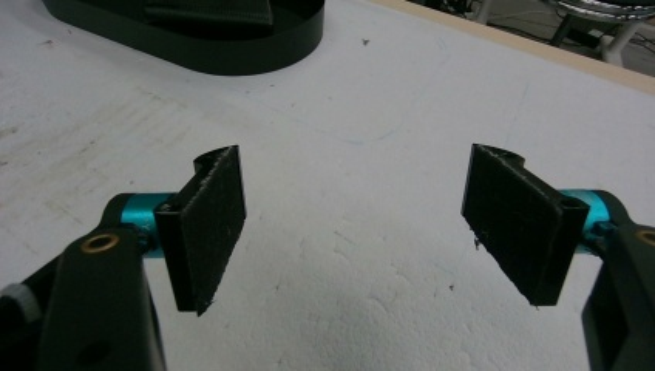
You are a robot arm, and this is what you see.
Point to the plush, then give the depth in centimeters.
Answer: Not found.
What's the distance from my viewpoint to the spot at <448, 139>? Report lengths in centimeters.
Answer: 23.0
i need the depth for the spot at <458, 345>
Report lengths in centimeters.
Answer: 14.8
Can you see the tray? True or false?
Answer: True.
